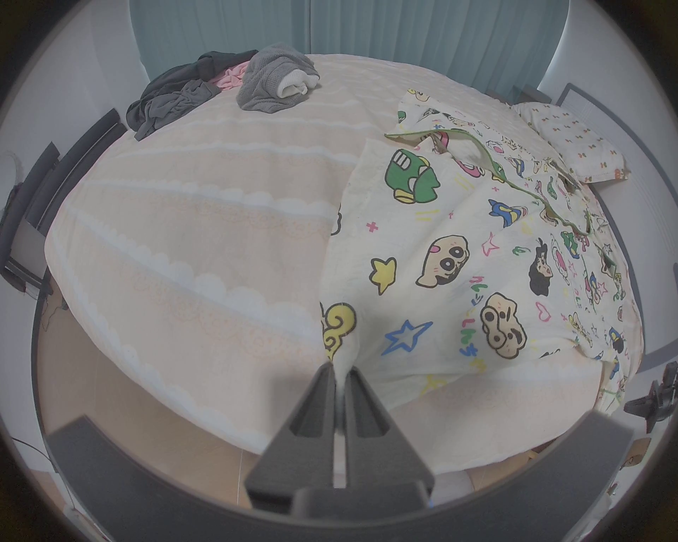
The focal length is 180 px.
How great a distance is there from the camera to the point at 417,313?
3.77 inches

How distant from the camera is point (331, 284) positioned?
0.101 m

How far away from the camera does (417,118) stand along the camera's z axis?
193 millimetres

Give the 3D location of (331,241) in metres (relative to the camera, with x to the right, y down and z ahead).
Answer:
(-0.005, -0.019, 0.116)

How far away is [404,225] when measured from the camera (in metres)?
0.115

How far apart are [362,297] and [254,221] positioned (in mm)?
94

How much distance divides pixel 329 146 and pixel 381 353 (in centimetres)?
19.3

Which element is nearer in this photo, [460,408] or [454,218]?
[460,408]

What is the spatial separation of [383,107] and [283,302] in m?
0.323

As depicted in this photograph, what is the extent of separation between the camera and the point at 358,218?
11.7 centimetres

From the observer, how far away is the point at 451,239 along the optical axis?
0.373 feet

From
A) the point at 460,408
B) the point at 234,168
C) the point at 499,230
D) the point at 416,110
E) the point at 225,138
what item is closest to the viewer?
the point at 460,408

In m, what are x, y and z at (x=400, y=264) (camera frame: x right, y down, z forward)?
(0.037, -0.004, 0.105)

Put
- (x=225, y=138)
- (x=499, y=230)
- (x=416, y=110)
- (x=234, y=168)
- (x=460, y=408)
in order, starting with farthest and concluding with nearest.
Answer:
1. (x=416, y=110)
2. (x=225, y=138)
3. (x=234, y=168)
4. (x=499, y=230)
5. (x=460, y=408)

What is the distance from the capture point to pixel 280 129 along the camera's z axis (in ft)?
0.617

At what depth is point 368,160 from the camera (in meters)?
0.131

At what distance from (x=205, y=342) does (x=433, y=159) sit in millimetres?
213

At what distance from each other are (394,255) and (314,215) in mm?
63

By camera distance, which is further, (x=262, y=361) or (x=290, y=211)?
(x=290, y=211)

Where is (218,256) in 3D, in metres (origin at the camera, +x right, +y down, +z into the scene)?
(-0.081, -0.010, 0.112)

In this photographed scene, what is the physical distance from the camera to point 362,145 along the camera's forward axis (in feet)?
0.564

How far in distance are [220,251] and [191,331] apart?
2.19 inches

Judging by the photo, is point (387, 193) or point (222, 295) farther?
point (387, 193)
